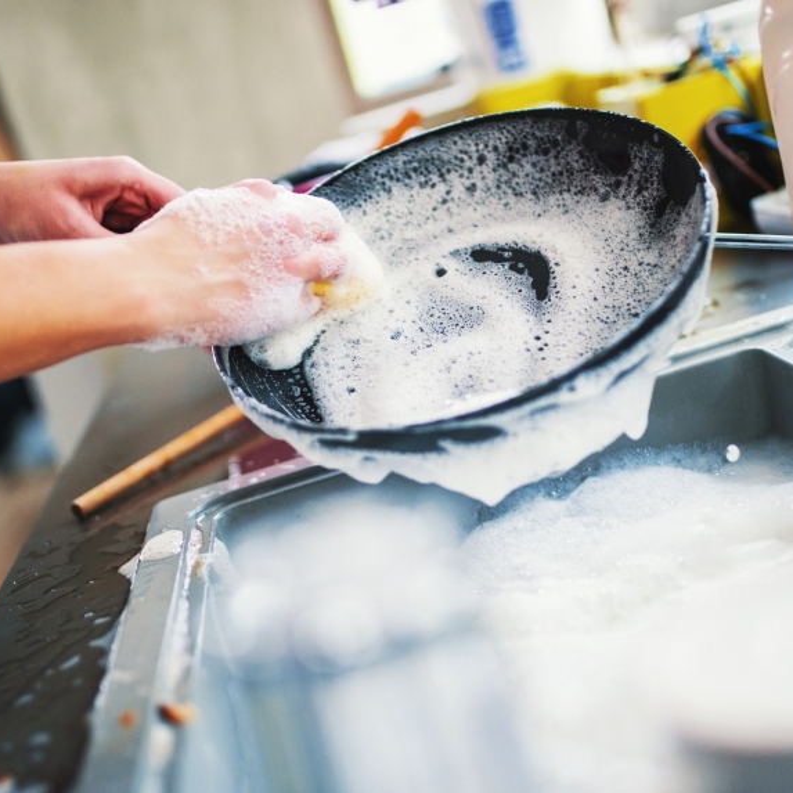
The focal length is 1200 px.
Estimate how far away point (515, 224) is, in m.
0.631
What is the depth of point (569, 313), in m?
0.586
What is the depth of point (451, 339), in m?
0.596
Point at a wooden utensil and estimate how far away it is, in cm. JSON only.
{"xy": [158, 460], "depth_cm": 76.8}
